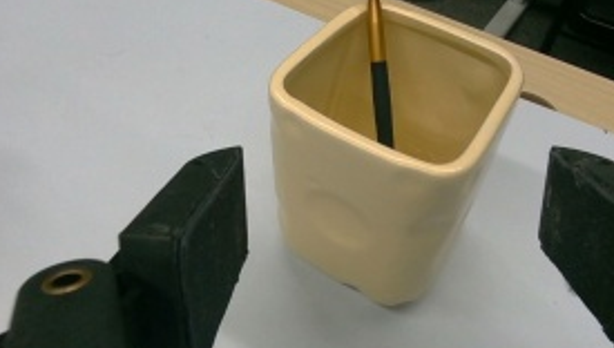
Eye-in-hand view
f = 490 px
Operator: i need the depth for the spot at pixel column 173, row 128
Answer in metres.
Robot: 0.315 metres.
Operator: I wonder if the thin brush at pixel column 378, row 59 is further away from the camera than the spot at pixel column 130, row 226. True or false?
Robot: True.
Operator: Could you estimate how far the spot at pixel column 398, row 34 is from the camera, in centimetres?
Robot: 21.3 centimetres.
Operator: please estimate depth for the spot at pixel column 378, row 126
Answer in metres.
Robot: 0.223 metres.
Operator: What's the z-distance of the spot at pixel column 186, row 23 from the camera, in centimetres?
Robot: 38.7 centimetres.
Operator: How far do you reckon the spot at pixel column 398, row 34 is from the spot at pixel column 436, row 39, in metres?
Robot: 0.018 metres.
